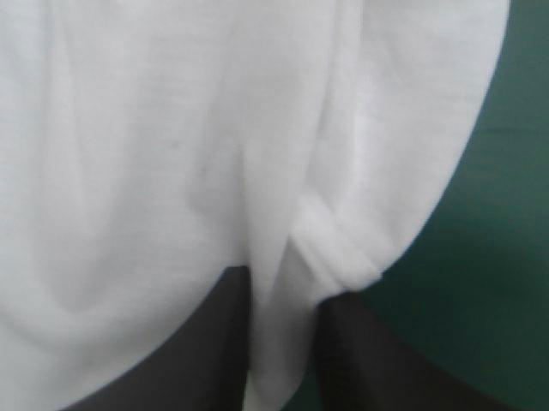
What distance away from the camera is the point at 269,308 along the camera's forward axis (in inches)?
4.83

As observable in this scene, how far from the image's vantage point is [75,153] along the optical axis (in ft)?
0.42

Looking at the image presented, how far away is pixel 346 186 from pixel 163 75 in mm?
60

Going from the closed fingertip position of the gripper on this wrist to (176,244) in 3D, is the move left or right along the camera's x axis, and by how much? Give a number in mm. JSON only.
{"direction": "left", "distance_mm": 31}

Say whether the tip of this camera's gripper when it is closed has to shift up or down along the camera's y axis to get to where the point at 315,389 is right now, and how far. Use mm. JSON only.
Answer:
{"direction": "down", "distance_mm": 30}

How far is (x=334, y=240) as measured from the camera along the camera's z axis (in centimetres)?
11.6

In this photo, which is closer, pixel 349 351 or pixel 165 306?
pixel 349 351

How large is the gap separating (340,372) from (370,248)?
43mm

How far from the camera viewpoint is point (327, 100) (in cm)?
11.1

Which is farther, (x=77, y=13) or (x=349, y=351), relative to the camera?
(x=77, y=13)

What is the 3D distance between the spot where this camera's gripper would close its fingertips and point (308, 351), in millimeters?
20

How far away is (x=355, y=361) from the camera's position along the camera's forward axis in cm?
7.3

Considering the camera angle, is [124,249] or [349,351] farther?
[124,249]

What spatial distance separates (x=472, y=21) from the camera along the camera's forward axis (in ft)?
0.34

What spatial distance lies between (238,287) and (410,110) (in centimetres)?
6.3

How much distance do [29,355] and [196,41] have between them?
119mm

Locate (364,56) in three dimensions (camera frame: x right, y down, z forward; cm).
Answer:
(2.4, -3.4, 11.1)

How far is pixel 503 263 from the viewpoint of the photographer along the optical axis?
0.11 metres

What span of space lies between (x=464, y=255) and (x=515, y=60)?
0.05m

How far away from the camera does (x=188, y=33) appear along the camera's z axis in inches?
4.66

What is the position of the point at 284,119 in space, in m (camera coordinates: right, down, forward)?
(0.003, -0.018, 0.112)

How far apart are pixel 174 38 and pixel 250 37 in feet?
0.07

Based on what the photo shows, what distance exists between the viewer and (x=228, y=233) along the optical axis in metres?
0.12

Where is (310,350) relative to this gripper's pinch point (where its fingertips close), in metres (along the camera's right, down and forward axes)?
(0.010, 0.016, 0.002)

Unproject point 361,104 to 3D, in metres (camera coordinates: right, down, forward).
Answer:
(0.023, -0.022, 0.113)
